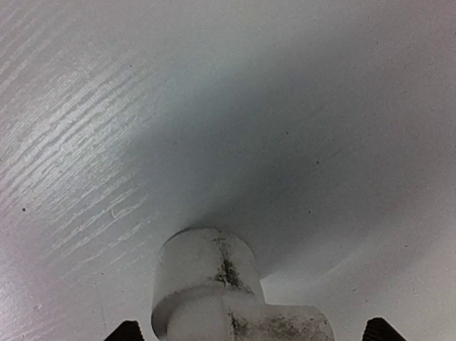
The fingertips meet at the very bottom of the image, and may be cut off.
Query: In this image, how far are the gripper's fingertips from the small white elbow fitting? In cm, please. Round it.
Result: 2 centimeters
